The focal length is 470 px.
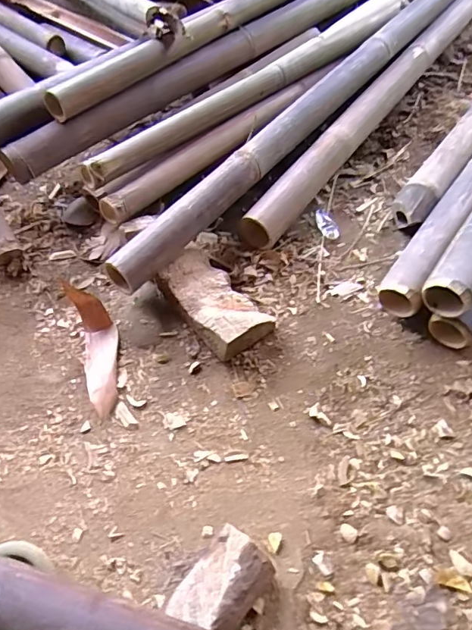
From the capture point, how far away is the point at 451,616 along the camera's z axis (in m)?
0.561

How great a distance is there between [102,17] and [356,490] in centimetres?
113.6

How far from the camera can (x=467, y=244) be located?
0.683 metres

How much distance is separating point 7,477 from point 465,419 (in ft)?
2.028

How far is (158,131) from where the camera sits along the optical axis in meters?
0.819

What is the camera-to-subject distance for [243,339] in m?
0.678

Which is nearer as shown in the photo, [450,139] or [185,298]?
[185,298]

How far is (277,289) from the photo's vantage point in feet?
2.583

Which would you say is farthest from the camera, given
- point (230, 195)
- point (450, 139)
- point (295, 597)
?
point (450, 139)

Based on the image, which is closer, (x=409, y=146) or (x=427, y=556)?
(x=427, y=556)

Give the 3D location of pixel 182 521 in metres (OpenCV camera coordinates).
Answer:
(-0.067, 0.251, 0.595)

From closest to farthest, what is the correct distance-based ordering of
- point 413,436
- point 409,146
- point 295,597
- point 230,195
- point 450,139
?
point 295,597
point 413,436
point 230,195
point 450,139
point 409,146

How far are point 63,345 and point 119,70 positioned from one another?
1.697ft

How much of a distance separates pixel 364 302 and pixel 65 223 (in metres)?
0.545

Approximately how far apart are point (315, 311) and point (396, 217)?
0.847 ft

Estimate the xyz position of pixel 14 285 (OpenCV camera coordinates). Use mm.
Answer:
(-373, -51, 765)

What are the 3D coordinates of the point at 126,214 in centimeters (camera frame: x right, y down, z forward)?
(-18.9, -17.2, 78.1)

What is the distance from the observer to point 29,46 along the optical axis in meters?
0.943

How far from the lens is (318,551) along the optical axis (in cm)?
58.4

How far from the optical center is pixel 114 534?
583 mm

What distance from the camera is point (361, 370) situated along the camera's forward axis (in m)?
0.708

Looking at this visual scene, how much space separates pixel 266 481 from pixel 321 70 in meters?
0.884

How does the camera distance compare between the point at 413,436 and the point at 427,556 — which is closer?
the point at 427,556
